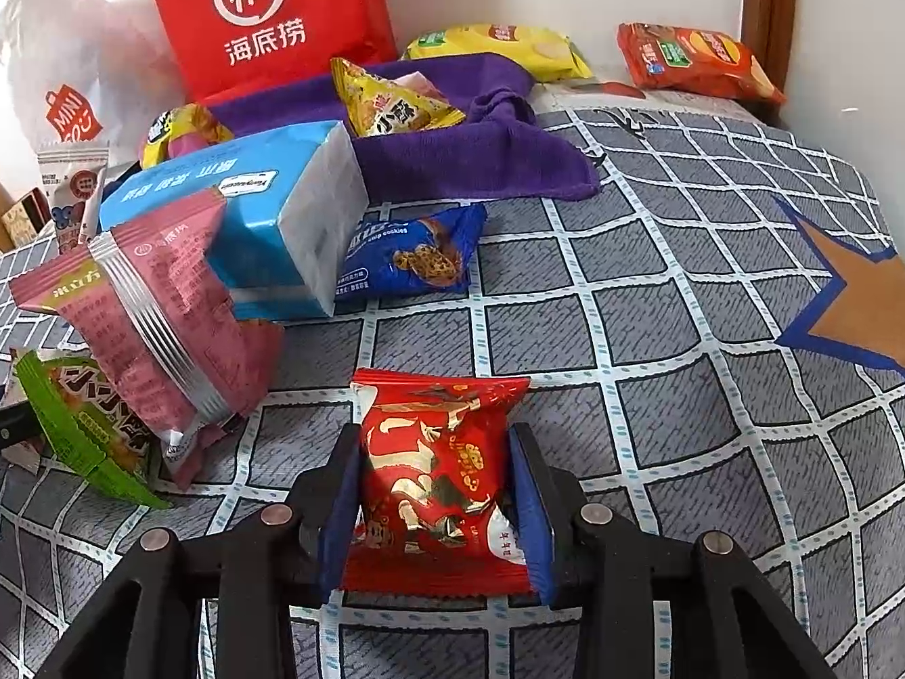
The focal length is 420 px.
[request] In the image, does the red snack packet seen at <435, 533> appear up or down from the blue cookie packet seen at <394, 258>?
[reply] down
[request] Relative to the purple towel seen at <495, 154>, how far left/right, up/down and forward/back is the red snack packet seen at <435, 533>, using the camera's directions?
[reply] left 2.9 cm / down 13.5 cm / back 10.3 cm
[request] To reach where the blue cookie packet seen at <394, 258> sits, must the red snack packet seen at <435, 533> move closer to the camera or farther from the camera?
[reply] farther
